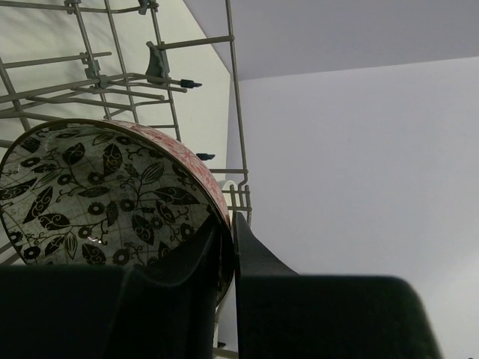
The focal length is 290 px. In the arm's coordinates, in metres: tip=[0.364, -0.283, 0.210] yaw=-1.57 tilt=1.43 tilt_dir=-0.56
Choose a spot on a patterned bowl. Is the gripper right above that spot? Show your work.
Patterned bowl: at (97, 192)
Spot straight below the gripper: (88, 214)
Gap right in the picture ≈ 0.002 m
Gap up in the picture ≈ 0.013 m
Picture right, in the arm's axes = (cos(yaw), sin(yaw)) = (cos(-1.57), sin(-1.57)) = (0.001, -1.000)
Picture up, in the arm's axes = (-sin(yaw), cos(yaw)) = (1.000, 0.001)
Move = gap right × picture right + gap up × picture up = 0.002 × (0.001, -1.000) + 0.013 × (1.000, 0.001) = (0.013, -0.002) m
Goal = tip + move = (0.364, -0.283) + (0.013, -0.002) = (0.377, -0.285) m
Length of the move = √(0.013² + (-0.002)²) = 0.013 m
Lined up (within 0.02 m)? 0.013 < 0.02, so yes
